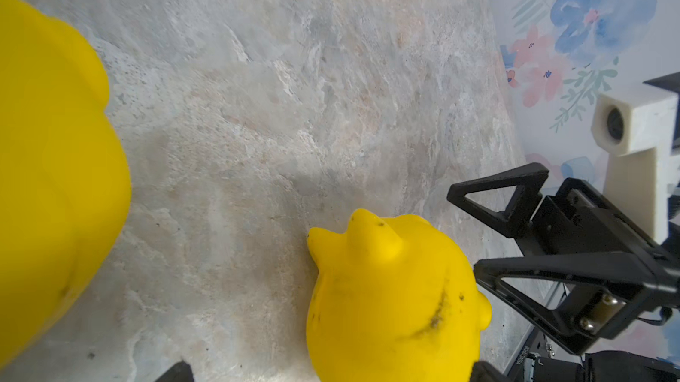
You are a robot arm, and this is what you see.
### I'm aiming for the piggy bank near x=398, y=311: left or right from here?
Right.

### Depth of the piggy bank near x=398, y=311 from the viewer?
Around 13.7 cm.

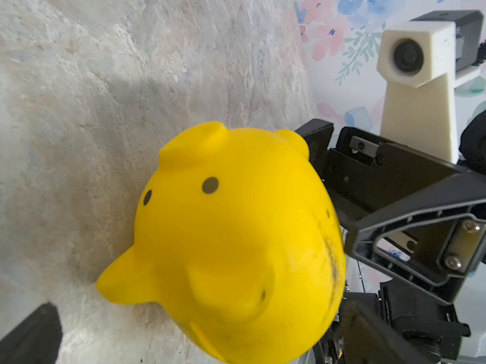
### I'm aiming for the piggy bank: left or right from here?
Right.

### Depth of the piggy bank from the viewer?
Around 10.7 cm.

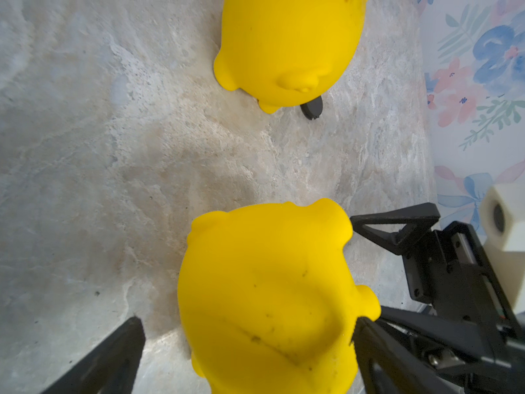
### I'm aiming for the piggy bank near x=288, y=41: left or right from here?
Right.

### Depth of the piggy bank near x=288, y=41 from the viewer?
Around 13.1 cm.

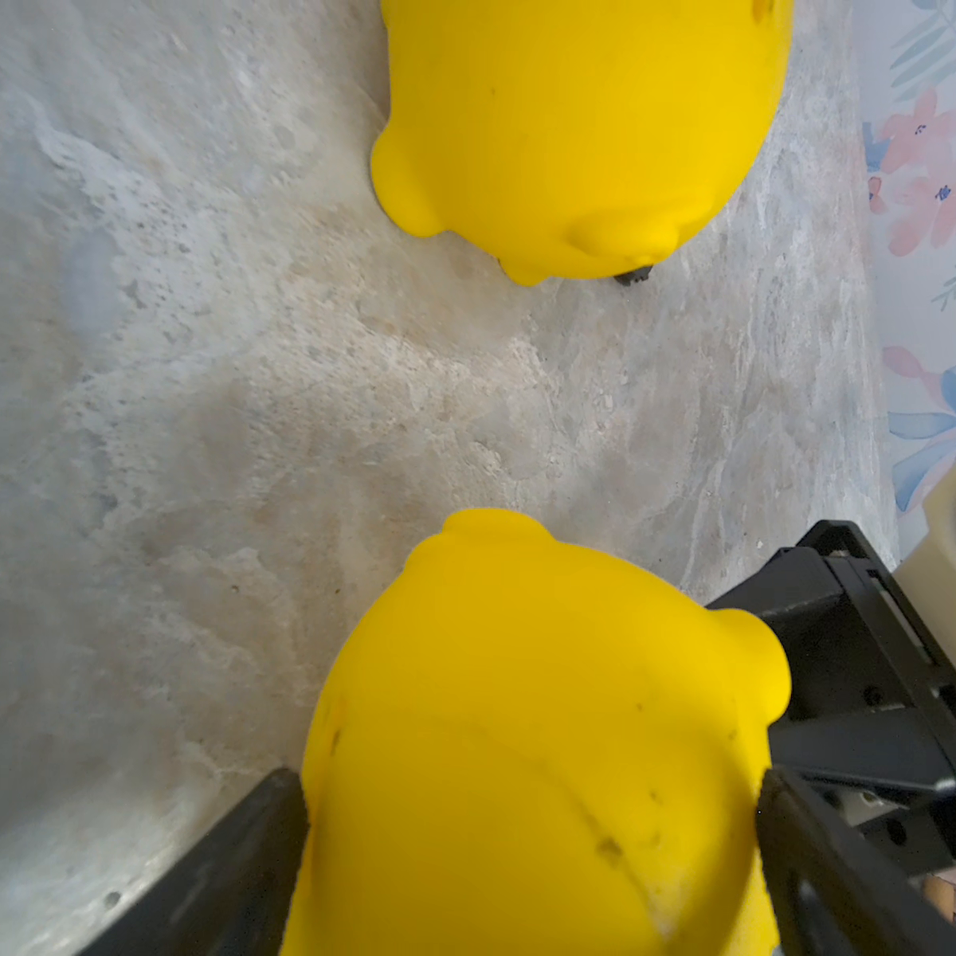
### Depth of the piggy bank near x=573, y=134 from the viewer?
Around 11.2 cm.

